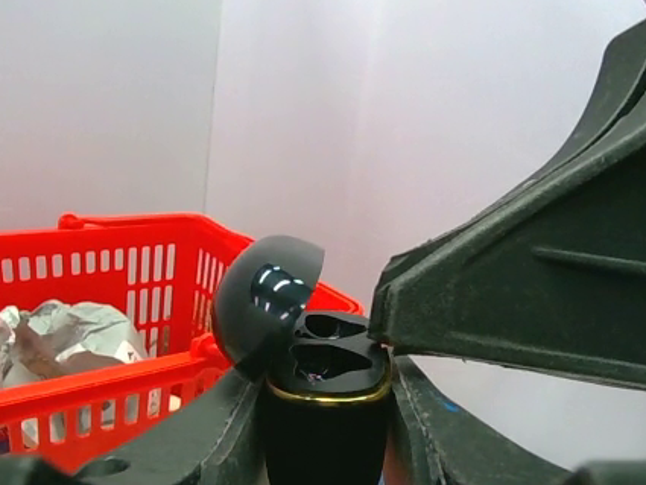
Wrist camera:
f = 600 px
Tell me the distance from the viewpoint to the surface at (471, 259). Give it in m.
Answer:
0.12 metres
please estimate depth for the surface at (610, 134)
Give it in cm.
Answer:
13 centimetres
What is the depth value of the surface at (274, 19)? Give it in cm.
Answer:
78 centimetres
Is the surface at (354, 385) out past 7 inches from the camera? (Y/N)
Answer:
N
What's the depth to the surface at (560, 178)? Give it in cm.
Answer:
12 centimetres
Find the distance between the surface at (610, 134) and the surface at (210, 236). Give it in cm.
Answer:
58 centimetres
